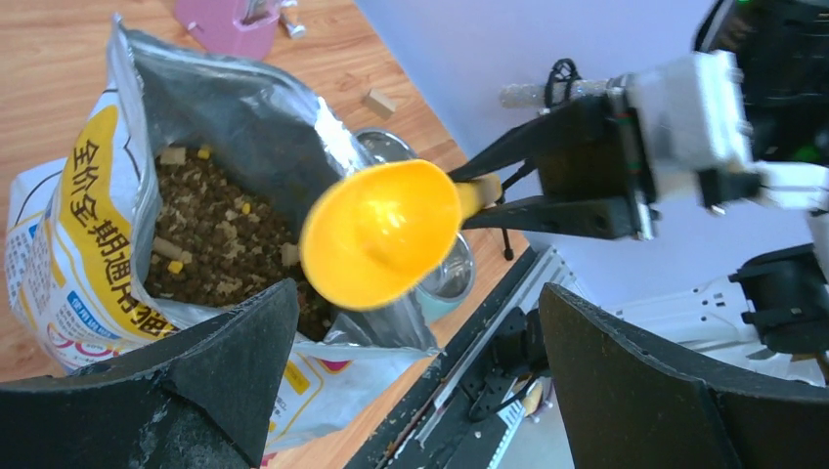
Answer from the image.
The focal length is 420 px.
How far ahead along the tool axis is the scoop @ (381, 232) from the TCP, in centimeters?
About 6.3 centimeters
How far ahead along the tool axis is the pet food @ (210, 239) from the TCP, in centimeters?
About 11.8 centimeters
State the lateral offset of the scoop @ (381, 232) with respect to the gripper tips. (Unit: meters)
Left 0.020 meters
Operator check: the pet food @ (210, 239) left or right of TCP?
Left
